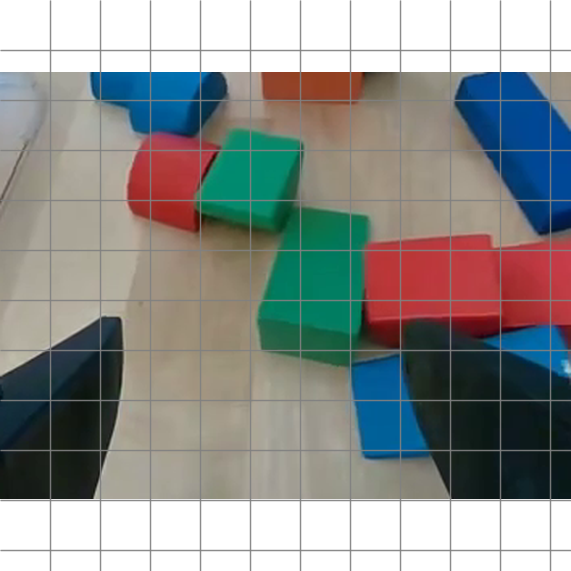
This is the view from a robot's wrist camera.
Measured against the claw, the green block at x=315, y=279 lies right.
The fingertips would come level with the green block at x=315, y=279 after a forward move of 5.8 centimetres.
